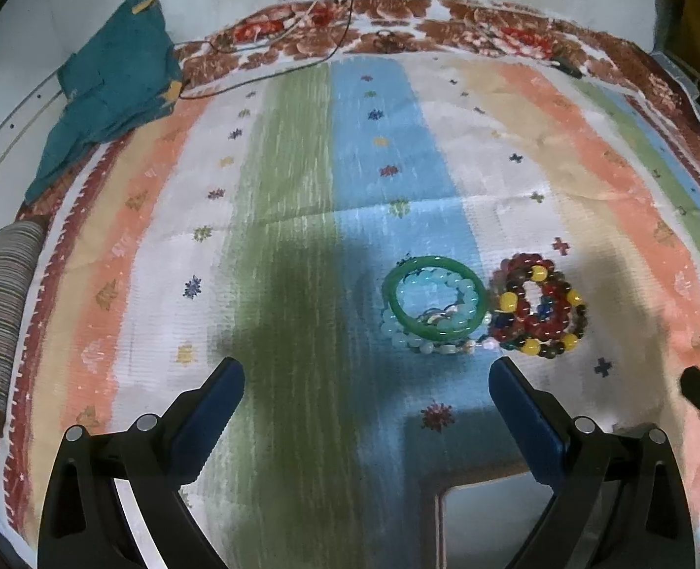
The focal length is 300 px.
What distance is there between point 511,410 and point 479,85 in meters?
0.485

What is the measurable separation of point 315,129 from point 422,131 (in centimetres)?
12.9

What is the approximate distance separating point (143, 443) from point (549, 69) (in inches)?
30.77

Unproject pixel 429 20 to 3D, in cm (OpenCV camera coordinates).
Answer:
(18.0, -63.0, 49.8)

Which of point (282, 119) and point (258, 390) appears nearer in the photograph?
point (258, 390)

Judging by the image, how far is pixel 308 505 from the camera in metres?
0.150

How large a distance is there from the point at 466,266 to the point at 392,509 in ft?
0.592

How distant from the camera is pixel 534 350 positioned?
0.593 ft

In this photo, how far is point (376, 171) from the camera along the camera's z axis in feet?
0.937

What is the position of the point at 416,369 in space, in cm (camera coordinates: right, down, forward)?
(4.4, 5.7, 19.5)

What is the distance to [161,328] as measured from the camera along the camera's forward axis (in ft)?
0.728

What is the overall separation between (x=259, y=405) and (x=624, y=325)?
30.0 cm

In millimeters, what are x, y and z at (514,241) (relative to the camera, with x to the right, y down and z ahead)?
(140, -36, 229)

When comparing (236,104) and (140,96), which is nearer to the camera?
(236,104)

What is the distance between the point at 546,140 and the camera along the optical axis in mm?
295

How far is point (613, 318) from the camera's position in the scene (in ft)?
0.602

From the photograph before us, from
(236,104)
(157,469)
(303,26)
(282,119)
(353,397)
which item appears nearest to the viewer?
(157,469)

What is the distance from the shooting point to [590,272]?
206 millimetres

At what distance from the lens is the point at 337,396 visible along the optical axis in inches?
7.41

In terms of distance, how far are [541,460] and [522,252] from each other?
20.1 cm

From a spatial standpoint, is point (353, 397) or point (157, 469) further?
point (353, 397)

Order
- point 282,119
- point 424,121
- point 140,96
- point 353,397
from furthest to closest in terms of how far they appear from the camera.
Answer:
point 140,96
point 282,119
point 424,121
point 353,397

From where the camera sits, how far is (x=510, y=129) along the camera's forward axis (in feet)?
1.009
